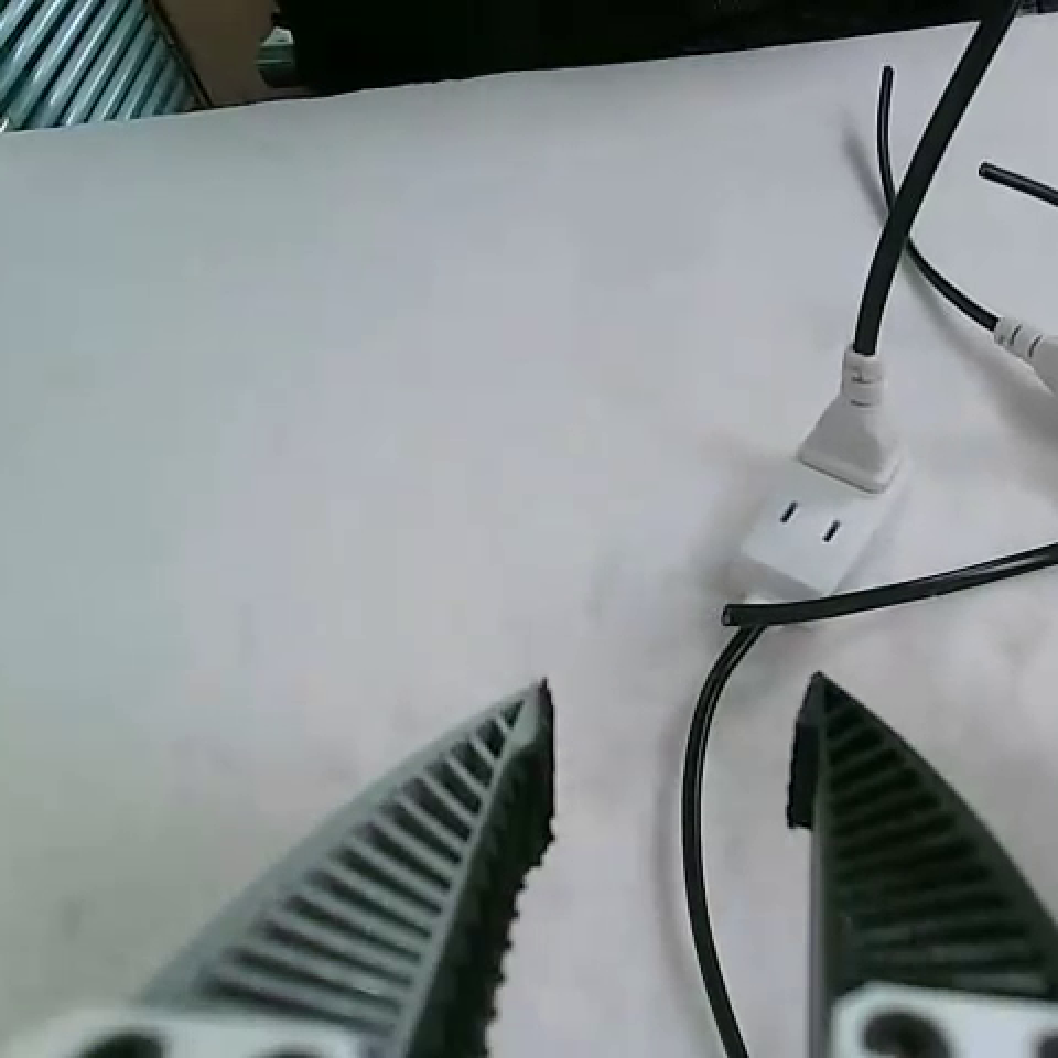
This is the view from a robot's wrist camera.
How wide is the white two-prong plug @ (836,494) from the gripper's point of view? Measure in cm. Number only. 2.5
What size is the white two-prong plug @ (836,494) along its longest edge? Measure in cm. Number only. 4.9
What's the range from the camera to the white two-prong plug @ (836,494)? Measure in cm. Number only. 22.7
